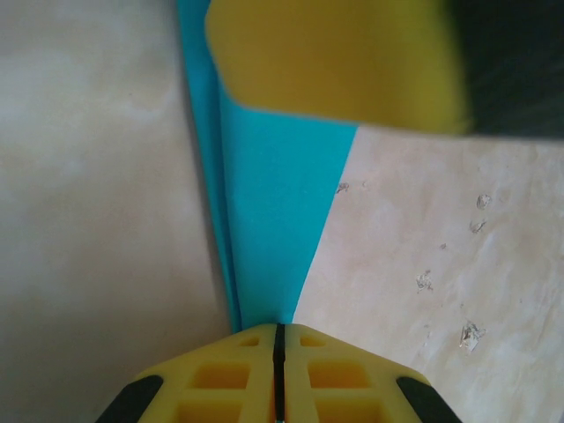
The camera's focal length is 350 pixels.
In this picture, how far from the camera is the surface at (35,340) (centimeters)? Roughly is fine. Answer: approximately 7 centimeters
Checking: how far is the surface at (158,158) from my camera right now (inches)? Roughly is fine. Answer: approximately 3 inches
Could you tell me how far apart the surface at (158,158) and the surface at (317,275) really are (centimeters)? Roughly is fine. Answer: approximately 5 centimeters
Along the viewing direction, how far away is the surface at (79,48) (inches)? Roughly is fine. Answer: approximately 3 inches
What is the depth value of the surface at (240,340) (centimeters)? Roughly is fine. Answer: approximately 8 centimeters
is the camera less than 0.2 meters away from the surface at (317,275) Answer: yes
